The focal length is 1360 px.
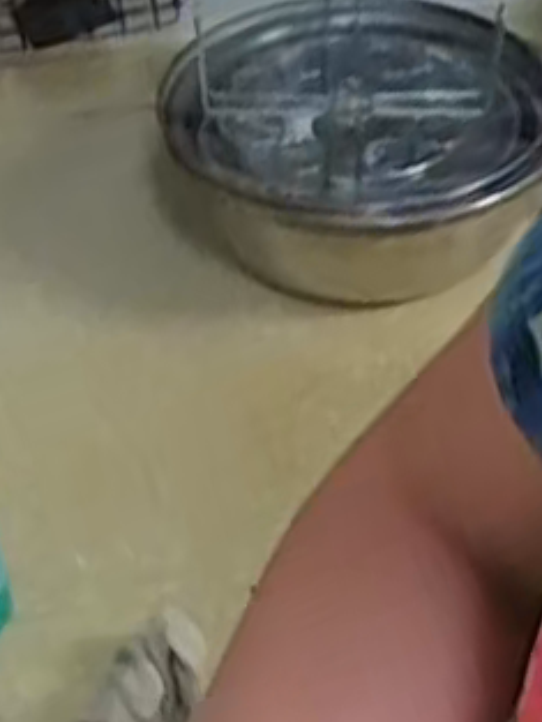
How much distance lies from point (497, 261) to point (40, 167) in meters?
0.412

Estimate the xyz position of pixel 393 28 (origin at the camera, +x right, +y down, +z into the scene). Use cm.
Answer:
(9.2, -24.5, 105.5)

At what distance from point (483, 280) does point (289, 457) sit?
21.1 centimetres

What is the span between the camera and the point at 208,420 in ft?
2.959

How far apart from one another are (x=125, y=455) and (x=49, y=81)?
42.3 cm

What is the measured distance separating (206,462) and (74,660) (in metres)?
0.168

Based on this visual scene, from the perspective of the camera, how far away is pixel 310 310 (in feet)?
3.209

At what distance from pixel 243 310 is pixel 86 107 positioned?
30.0 cm

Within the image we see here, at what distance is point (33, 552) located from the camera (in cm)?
81.7

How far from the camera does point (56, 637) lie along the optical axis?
2.543 feet

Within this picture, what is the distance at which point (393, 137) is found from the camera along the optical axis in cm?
97.8

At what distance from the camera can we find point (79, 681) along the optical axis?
29.65 inches

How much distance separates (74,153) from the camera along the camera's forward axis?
117.4 cm

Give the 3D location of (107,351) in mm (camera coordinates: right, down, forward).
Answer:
(-114, -5, 959)

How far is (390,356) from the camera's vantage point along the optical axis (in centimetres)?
92.0

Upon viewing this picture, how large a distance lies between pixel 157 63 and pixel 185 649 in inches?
24.56

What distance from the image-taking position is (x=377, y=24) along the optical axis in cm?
106.1

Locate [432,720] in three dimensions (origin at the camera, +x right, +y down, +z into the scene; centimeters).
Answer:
(4.9, 10.9, 40.3)
